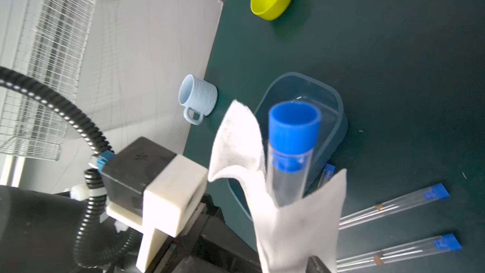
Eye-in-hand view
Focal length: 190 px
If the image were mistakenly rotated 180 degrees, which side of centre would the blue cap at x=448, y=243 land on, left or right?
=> left
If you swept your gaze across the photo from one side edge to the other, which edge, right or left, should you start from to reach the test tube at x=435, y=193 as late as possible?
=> left
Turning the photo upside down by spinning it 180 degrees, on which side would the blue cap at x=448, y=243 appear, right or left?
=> left
